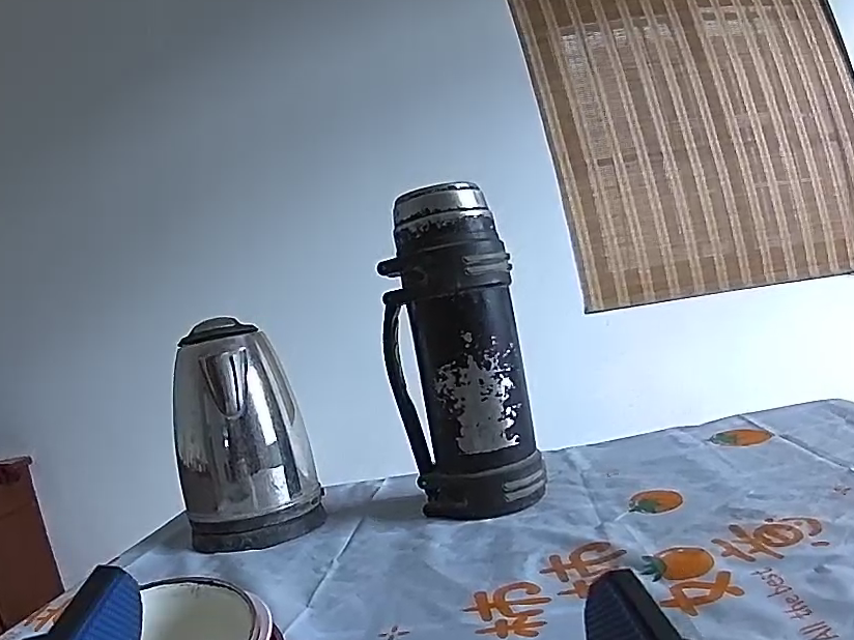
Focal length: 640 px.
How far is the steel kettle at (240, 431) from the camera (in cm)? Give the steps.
True span: about 14.6 cm
Opposite edges: (176, 444), (302, 420)
Span in pixels = sqrt((302 - 176)^2 + (444 - 420)^2) = 128 px
Depth = focal length * true span / span in pixels = 640 * 14.6 / 128 = 73.0 cm
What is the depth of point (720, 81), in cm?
163.5
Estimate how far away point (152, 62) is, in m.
2.017
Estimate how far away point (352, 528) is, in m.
0.678
